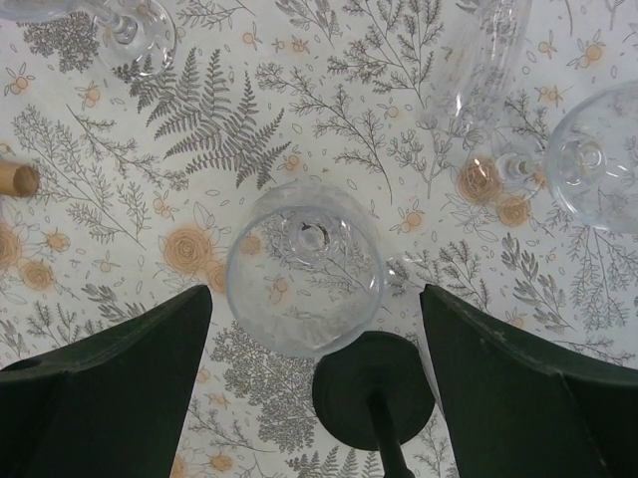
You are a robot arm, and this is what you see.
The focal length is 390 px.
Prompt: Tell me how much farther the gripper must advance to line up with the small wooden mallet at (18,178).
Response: 6.4 inches.

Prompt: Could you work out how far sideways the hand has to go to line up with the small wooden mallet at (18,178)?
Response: Left: 9.8 inches.

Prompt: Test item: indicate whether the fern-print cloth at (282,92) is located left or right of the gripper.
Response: Left.

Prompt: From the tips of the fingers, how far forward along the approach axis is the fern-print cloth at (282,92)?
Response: 9.0 inches.

